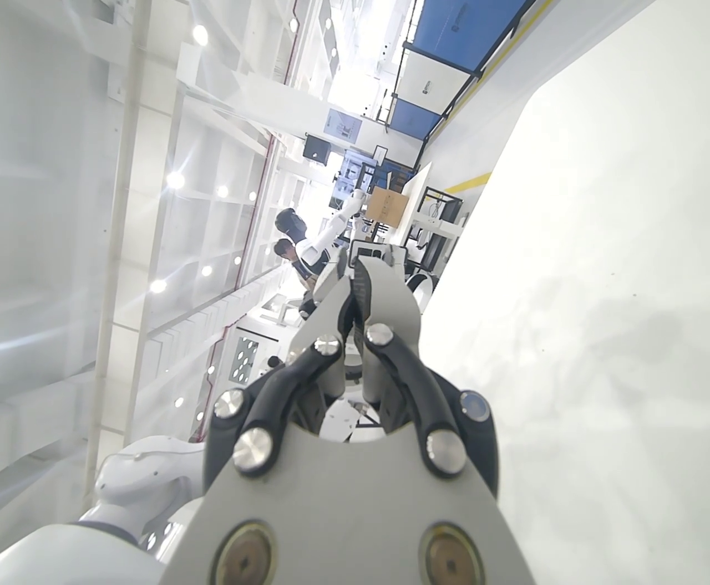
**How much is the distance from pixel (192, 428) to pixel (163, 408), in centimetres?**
Somewhere around 101.9 cm.

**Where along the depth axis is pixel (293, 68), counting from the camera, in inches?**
Close to 180.1 in.

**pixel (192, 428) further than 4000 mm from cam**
yes

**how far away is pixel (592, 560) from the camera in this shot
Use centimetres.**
That's 16.5 cm.

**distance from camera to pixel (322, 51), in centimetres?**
Close to 499.0 cm.

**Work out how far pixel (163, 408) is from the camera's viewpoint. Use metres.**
Around 4.564 m.

